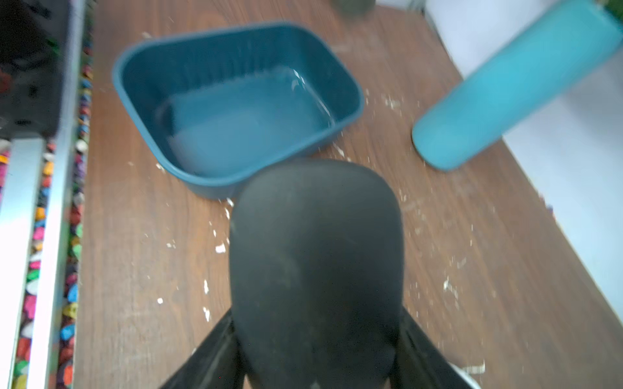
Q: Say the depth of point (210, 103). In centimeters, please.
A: Approx. 27.7 cm
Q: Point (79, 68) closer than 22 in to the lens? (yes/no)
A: Yes
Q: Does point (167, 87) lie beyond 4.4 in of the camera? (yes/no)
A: Yes
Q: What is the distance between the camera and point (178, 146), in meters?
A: Approx. 0.245 m
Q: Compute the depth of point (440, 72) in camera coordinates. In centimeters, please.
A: Approx. 51.9 cm
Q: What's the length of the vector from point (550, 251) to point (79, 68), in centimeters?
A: Approx. 73.9 cm
